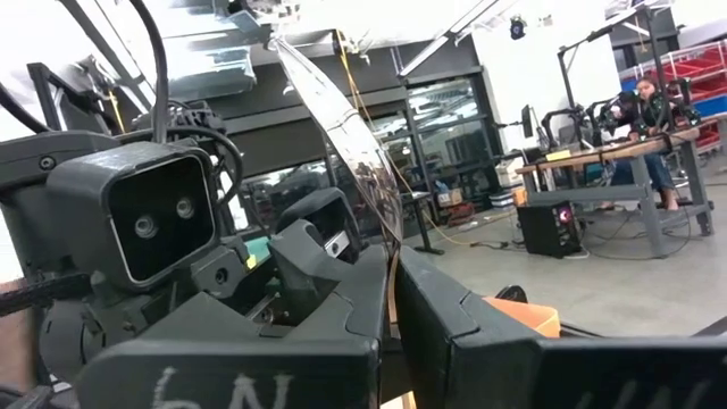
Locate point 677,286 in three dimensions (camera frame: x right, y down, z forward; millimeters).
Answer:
(1928, 522, 2222)

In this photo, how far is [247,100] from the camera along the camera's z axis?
4.718 metres

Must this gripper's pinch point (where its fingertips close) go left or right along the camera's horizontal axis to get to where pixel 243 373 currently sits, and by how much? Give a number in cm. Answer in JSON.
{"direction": "left", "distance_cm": 2.2}

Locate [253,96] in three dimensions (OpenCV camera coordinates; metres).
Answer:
(-1.384, -1.356, 4.738)

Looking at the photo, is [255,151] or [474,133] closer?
[255,151]

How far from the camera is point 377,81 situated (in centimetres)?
541.4

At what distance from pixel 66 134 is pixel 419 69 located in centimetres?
584.4

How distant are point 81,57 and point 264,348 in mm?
4725

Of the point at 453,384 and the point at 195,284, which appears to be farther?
the point at 195,284

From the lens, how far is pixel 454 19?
5.186 metres

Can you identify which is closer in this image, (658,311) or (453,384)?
(453,384)

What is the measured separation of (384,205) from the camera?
100 millimetres

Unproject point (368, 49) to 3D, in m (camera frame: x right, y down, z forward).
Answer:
(0.105, -2.232, 5.410)

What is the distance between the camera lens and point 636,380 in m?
0.036

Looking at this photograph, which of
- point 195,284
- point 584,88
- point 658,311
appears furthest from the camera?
point 584,88

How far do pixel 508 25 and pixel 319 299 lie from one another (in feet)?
20.736

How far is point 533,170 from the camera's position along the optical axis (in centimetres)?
343.3

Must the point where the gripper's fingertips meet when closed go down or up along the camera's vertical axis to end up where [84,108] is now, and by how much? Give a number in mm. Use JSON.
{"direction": "up", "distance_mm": 503}

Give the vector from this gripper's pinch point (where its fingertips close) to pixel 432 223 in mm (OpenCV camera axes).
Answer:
(1027, 302, 5314)

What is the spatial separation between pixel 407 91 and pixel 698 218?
12.223ft

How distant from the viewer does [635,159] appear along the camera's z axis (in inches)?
106.13

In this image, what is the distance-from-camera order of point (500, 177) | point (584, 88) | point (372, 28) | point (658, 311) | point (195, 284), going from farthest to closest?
1. point (500, 177)
2. point (372, 28)
3. point (584, 88)
4. point (658, 311)
5. point (195, 284)

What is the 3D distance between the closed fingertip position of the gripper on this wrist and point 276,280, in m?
0.081

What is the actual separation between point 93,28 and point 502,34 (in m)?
5.110

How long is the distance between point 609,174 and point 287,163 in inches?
137.58

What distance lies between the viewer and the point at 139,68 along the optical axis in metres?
3.490

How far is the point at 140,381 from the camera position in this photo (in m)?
0.034
